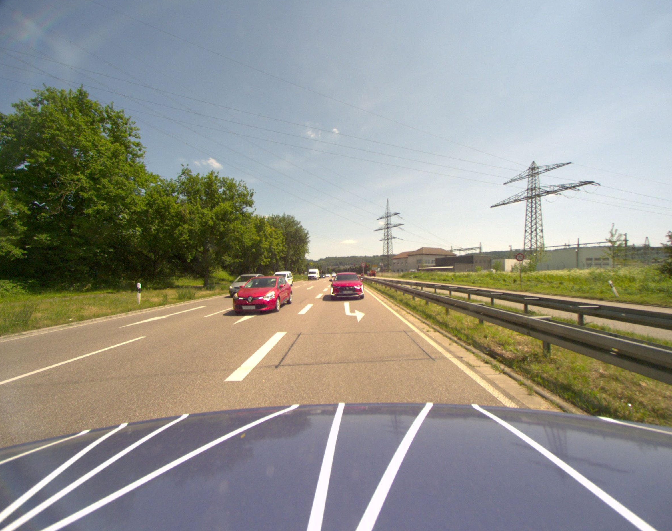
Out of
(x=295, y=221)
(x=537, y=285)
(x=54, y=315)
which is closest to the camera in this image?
(x=54, y=315)

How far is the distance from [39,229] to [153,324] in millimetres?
16929

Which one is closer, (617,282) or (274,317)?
(274,317)

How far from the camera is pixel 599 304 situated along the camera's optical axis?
44.7 ft

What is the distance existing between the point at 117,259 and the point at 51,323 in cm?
2390

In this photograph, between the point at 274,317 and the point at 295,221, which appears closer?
the point at 274,317

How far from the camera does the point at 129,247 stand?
27.4 m

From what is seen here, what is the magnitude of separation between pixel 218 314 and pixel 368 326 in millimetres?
6850

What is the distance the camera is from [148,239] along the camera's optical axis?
2469 centimetres

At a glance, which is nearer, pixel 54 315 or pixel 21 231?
pixel 54 315

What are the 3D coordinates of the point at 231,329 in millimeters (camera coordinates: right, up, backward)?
(-3212, -1966, -8016)

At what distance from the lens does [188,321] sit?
9.55 m

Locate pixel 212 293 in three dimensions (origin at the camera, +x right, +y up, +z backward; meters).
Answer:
(-9.50, -2.13, -20.15)

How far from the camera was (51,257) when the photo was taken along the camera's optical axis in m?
18.0

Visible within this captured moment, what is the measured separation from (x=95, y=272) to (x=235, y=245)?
11917 millimetres

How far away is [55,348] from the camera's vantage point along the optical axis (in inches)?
257

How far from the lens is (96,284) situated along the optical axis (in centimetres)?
2109

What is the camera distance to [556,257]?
112ft

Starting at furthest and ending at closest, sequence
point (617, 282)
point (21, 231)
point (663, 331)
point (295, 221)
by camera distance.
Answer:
point (295, 221)
point (617, 282)
point (21, 231)
point (663, 331)

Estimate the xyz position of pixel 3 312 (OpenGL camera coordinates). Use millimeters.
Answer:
(-11430, -1612, -9167)

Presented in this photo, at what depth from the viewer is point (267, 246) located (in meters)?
33.1

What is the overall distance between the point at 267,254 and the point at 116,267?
49.8ft

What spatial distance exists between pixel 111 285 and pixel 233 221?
10.9 meters
